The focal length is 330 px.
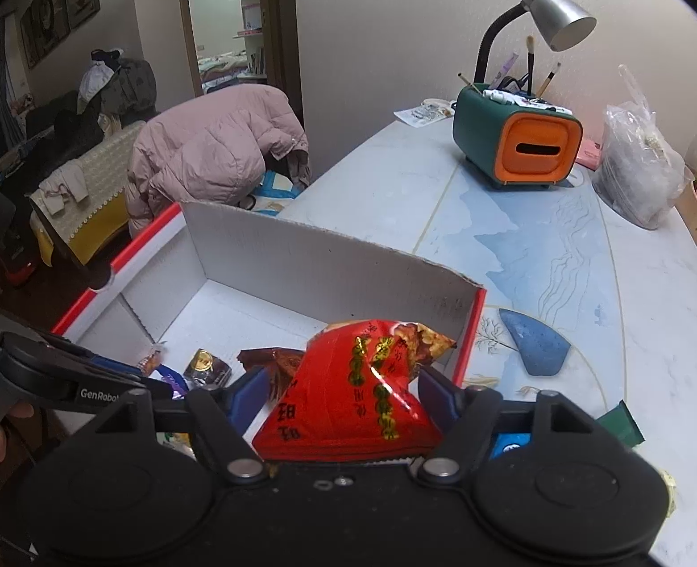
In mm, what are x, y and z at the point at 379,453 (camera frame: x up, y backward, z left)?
(-82, -144, -15)

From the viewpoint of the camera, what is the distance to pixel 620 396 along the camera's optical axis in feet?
0.81

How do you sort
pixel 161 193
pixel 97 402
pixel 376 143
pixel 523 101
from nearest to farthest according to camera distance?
pixel 97 402 < pixel 523 101 < pixel 376 143 < pixel 161 193

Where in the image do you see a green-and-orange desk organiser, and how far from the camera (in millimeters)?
[517, 140], 415 millimeters

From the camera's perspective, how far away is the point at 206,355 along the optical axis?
25.9 cm

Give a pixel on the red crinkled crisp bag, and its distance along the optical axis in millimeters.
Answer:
[351,387], 149 millimeters

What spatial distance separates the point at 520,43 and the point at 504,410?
97.8 cm

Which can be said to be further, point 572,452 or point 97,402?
point 97,402

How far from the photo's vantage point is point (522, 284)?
1.149 ft

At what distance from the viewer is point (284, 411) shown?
0.16 meters

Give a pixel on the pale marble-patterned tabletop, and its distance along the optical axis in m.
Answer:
(575, 268), 0.369 m

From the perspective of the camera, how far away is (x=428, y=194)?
46.9 centimetres

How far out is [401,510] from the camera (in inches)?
1.77

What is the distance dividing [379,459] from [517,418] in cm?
8.7

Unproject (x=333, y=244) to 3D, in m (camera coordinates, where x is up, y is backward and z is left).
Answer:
(0.029, -0.246, 0.011)

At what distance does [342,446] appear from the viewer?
14.9 cm

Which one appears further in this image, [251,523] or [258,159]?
[258,159]

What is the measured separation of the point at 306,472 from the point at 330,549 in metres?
0.02

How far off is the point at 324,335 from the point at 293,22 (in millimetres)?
2671

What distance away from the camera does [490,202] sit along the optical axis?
18.21 inches
